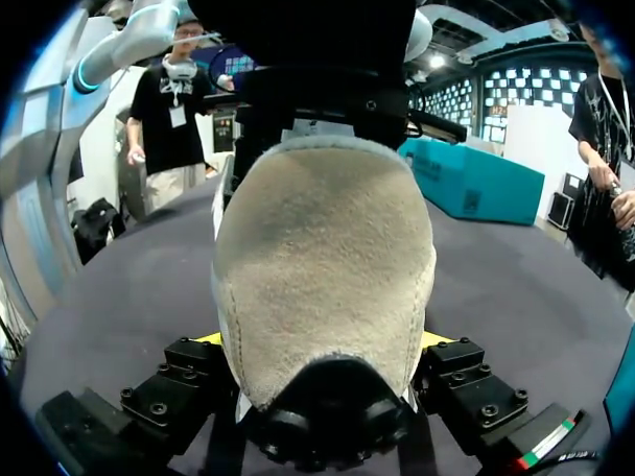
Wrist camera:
The spot at pixel (498, 139) and the spot at pixel (500, 214): which is further from the camera?
Answer: The spot at pixel (498, 139).
The spot at pixel (219, 149) and the spot at pixel (497, 230): which is further from the camera?
Answer: The spot at pixel (219, 149).
The spot at pixel (431, 211) and the spot at pixel (443, 89): which is further from the camera?
Answer: The spot at pixel (443, 89).
please estimate depth for the spot at pixel (167, 234)
Answer: 29.7 cm.
